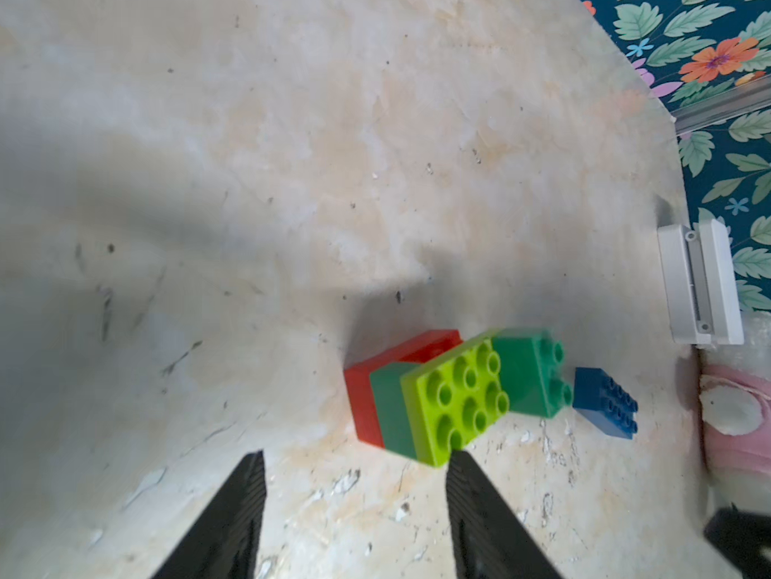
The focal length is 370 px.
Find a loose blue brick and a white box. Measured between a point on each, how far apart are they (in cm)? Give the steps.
Loose blue brick: pixel (604, 402), depth ≈ 28.1 cm
White box: pixel (697, 285), depth ≈ 47.0 cm
Offset across the image ≈ 25.0 cm
Depth offset = 47.0 - 28.1 = 18.9 cm
Total distance = sqrt(offset across the image^2 + depth offset^2) = sqrt(25.0^2 + 18.9^2) = 31.3 cm
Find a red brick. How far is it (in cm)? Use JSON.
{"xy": [360, 395], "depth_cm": 16.6}
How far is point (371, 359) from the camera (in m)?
0.181
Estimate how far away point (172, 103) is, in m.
0.146
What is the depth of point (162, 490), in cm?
12.5
